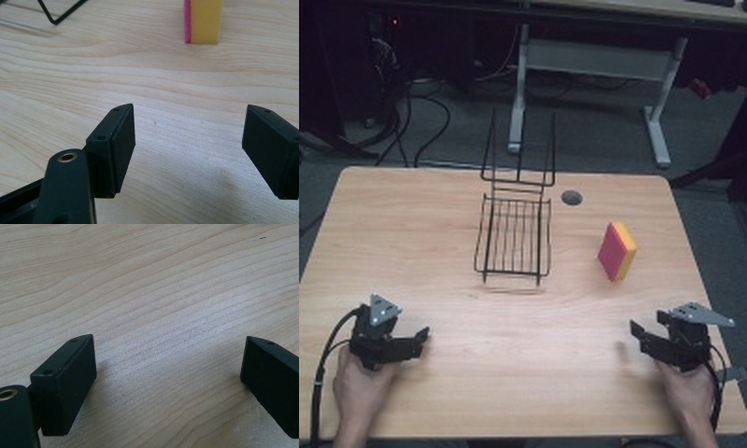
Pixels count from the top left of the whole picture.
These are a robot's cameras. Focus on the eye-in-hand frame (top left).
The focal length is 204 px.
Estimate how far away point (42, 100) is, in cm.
16.5
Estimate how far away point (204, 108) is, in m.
0.15
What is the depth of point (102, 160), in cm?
6.8
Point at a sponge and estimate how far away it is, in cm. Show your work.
Position in the image: (203, 22)
Opposite edges: (184, 22), (220, 22)
Span in pixels = 220 - 184 = 36 px
Real span ≈ 3.0 cm
Distance = focal length × real span / span in pixels = 204 × 3.0 / 36 = 17.0 cm
